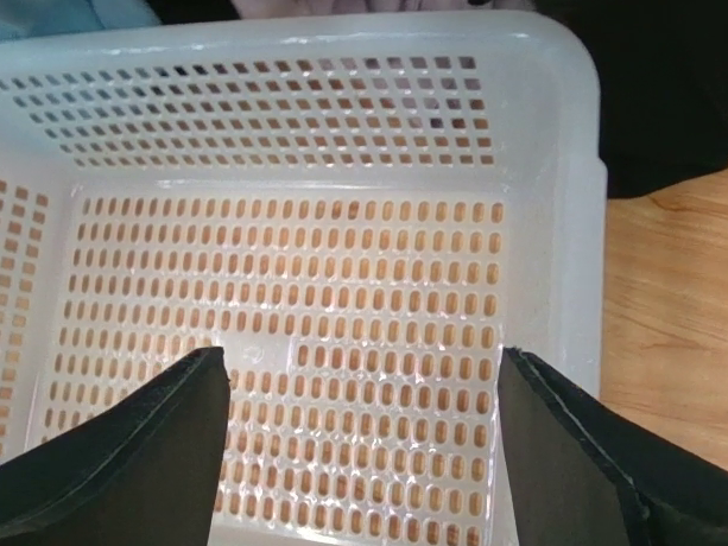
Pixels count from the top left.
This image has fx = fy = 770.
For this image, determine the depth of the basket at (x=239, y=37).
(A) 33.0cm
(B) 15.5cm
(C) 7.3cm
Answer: (A)
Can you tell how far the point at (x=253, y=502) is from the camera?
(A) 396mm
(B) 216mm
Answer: (A)
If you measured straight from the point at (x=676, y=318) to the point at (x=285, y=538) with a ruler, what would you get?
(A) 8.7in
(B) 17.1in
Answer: (A)
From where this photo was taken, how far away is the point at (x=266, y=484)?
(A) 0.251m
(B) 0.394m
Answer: (B)
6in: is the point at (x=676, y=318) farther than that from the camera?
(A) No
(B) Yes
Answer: (B)
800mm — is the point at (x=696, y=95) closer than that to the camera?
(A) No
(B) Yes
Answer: (B)
